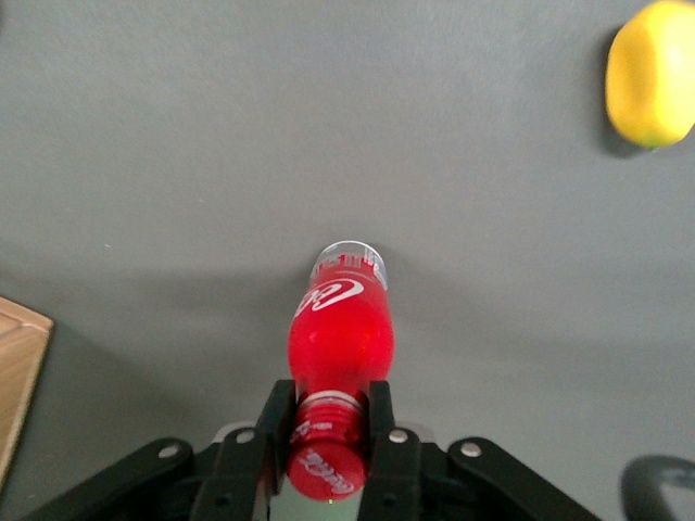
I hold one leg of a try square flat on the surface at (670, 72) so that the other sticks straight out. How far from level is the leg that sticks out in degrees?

72 degrees

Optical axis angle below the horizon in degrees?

75 degrees

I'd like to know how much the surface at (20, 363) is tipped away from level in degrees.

90 degrees

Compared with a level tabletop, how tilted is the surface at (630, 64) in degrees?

72 degrees

